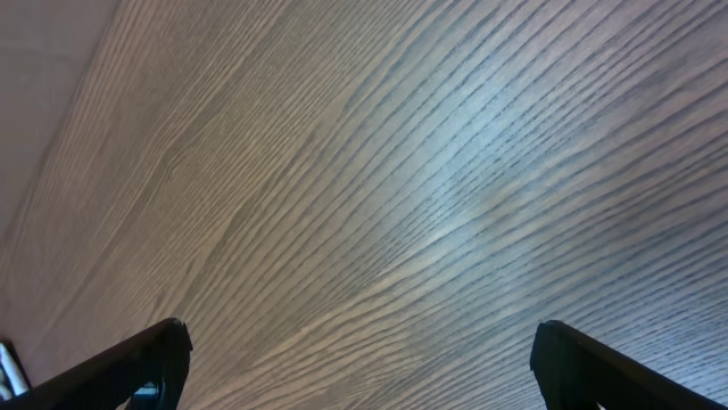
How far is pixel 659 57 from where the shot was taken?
0.626ft

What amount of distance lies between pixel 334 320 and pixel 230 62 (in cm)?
23.8

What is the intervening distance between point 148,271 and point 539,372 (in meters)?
0.426

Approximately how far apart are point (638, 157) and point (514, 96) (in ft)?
0.245

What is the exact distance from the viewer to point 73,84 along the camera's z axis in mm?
419

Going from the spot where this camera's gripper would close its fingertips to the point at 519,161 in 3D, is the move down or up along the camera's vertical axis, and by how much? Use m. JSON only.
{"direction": "up", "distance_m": 0.061}

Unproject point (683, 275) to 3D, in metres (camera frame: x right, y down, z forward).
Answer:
(0.175, 0.039, 0.198)

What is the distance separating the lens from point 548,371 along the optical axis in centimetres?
8.8

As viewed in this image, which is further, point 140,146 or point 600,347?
point 140,146

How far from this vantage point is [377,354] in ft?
0.954

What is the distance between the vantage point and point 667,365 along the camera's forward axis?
0.206 metres

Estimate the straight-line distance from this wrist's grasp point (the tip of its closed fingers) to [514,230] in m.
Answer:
0.171

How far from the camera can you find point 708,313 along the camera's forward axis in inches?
7.70

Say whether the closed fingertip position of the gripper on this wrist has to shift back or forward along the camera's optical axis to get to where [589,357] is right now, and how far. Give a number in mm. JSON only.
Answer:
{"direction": "back", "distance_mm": 22}

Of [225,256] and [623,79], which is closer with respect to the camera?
[623,79]

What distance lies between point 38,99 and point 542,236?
523 mm

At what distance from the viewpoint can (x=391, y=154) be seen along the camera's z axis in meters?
0.264

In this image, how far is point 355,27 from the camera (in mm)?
264

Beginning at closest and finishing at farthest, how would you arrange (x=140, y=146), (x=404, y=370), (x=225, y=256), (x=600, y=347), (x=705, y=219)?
1. (x=600, y=347)
2. (x=705, y=219)
3. (x=404, y=370)
4. (x=225, y=256)
5. (x=140, y=146)

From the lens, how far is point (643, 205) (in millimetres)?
202

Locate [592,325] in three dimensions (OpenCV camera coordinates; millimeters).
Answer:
(140, 73, 221)

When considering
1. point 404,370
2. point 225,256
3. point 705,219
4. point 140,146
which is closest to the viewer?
point 705,219

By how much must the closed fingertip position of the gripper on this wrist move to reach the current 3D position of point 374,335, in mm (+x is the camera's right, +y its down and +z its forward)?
(11, 69, 195)

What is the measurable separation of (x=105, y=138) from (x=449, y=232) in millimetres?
396

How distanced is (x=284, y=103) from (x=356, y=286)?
0.158 m

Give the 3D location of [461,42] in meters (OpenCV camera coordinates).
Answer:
(0.064, -0.102, 0.233)
